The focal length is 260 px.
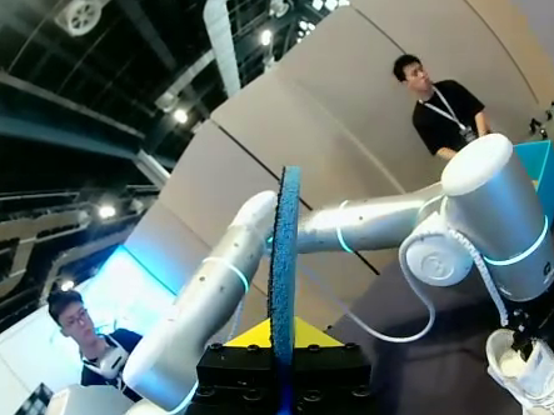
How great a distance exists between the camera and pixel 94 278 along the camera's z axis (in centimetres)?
151.5

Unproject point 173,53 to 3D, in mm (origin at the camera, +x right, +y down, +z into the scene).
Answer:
(-2182, -3260, 4535)

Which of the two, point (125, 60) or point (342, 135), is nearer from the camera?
point (342, 135)

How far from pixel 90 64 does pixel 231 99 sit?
12.192ft

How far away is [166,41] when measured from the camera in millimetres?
4130

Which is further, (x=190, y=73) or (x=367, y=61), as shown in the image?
(x=190, y=73)

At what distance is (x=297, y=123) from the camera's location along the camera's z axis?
1.754 metres

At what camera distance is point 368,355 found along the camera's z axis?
676mm

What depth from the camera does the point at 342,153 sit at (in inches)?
71.29

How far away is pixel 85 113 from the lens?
393.0cm

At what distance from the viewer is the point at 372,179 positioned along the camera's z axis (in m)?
1.849

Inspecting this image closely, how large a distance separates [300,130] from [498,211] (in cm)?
165.9

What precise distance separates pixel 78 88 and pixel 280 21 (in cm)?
447.1

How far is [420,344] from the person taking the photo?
0.547m

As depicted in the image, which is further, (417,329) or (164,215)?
(164,215)

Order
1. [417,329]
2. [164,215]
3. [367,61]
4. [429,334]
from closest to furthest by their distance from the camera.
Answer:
[429,334]
[417,329]
[367,61]
[164,215]

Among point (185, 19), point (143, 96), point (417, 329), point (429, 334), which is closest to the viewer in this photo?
point (429, 334)

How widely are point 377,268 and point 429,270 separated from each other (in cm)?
161.8

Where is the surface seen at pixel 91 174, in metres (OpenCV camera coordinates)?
(-4.324, -0.835, 5.027)

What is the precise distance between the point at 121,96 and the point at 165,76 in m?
1.088

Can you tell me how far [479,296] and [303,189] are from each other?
131.6 cm

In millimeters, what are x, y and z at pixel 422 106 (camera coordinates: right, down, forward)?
(942, -676, 1453)

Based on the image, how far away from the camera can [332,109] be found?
181.7cm
